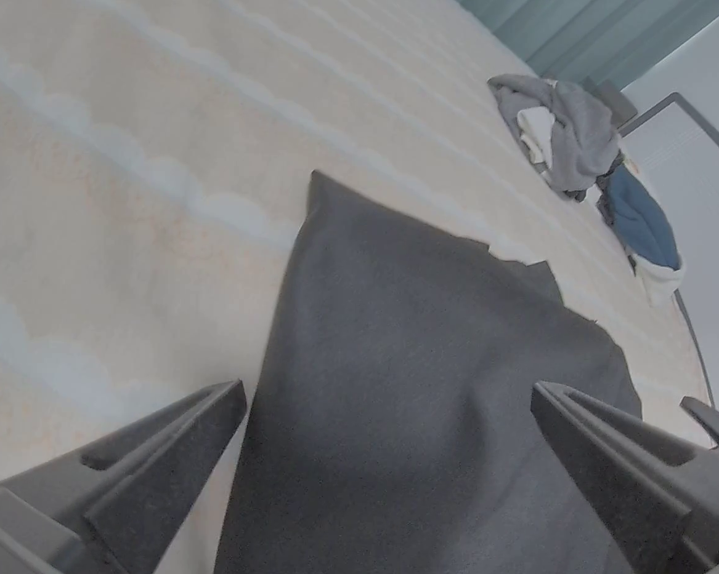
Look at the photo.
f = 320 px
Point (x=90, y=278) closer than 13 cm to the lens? yep
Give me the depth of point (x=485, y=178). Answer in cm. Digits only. 25.6
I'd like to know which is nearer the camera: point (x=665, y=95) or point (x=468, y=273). point (x=468, y=273)
